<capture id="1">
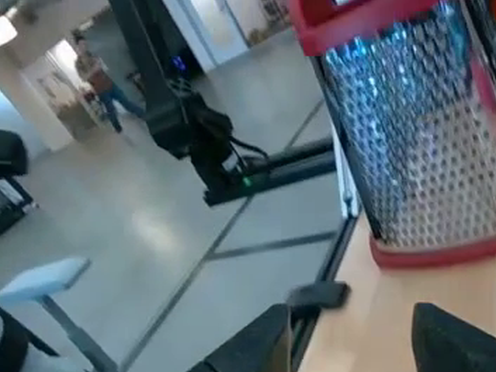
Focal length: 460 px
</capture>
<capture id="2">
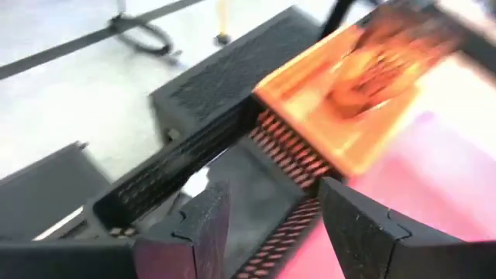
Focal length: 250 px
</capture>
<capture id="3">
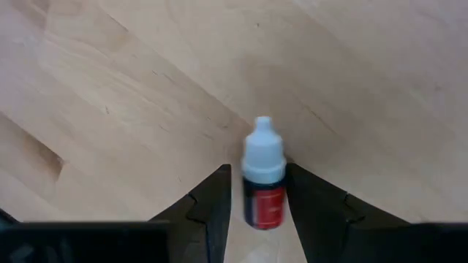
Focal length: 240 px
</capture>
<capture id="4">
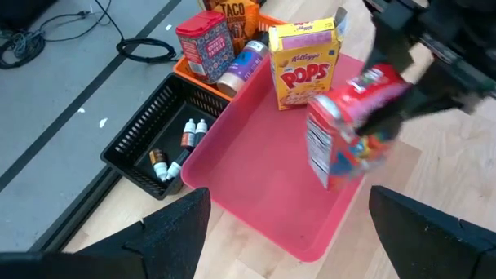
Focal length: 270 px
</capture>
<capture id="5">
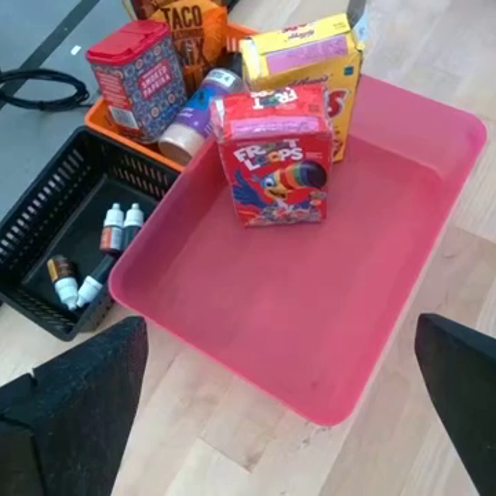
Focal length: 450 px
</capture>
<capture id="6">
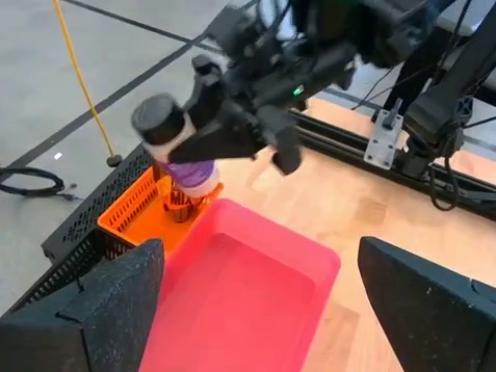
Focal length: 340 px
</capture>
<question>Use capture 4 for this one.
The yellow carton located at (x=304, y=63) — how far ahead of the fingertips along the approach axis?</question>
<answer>229 millimeters.</answer>
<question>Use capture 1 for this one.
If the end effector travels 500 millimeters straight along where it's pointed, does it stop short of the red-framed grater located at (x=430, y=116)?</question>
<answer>No.</answer>
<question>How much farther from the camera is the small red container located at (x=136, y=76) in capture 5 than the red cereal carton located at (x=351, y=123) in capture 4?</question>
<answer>171 millimeters.</answer>
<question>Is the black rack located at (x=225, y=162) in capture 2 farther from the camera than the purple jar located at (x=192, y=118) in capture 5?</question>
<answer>No.</answer>
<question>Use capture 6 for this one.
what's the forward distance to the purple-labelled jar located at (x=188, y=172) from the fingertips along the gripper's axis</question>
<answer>236 millimeters.</answer>
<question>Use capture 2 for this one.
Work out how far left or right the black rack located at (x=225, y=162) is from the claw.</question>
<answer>34 millimeters left.</answer>
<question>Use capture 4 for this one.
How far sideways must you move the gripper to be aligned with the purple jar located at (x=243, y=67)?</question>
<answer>39 millimeters left.</answer>
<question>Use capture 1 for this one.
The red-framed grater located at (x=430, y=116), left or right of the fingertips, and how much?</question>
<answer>72 millimeters right.</answer>
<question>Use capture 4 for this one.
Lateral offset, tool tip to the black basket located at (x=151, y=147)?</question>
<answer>179 millimeters left.</answer>
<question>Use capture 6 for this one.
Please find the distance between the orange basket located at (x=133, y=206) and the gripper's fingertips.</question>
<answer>411 millimeters.</answer>
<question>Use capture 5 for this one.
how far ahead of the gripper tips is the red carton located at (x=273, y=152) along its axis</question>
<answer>193 millimeters.</answer>
